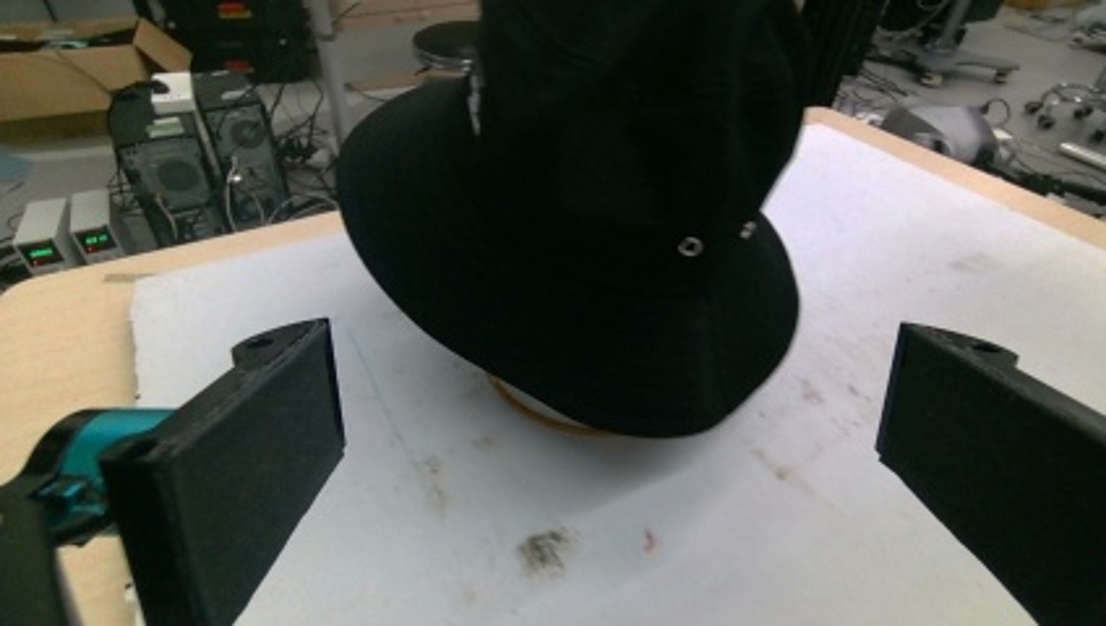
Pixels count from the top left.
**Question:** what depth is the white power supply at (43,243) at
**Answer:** roughly 133.0 cm

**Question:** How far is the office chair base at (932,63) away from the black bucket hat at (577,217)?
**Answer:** roughly 369.0 cm

